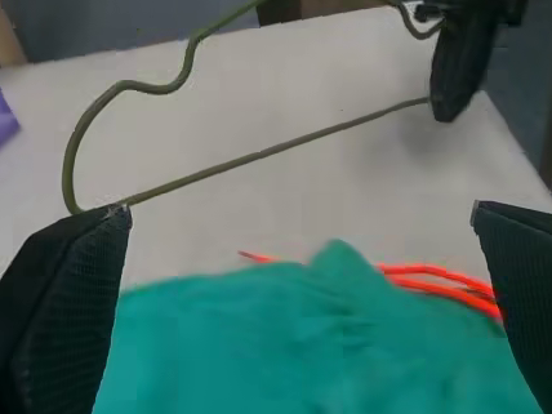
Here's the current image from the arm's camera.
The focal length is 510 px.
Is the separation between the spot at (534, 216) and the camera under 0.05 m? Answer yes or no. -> no
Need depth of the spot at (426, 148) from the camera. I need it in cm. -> 37 cm
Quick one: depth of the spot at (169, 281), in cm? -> 28 cm
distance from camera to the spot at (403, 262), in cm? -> 30 cm
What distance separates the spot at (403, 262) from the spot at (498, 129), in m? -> 0.15 m
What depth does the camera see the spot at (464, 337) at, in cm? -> 23 cm
